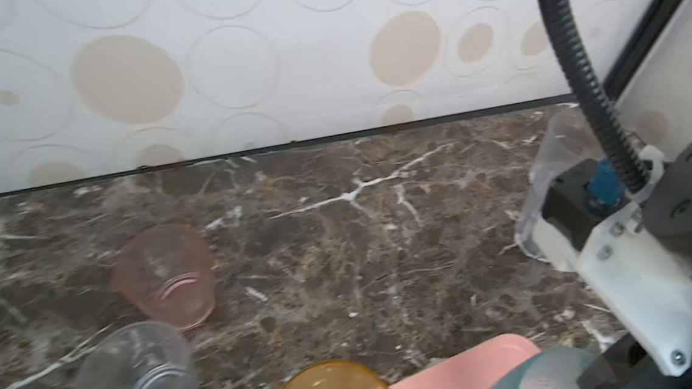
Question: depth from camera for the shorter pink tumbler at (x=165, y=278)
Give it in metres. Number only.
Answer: 0.427

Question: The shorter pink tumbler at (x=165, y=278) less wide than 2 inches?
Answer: no

